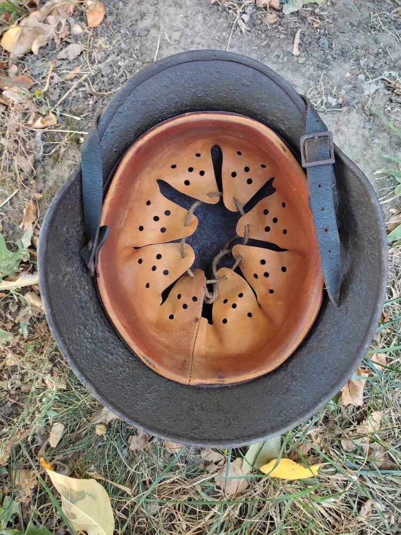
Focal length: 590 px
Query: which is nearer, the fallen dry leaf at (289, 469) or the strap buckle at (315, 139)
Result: The strap buckle.
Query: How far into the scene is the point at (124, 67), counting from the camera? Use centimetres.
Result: Approx. 55 centimetres.
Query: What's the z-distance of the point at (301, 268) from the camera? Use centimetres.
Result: Approx. 48 centimetres.
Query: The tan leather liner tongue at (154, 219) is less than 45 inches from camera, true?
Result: Yep.
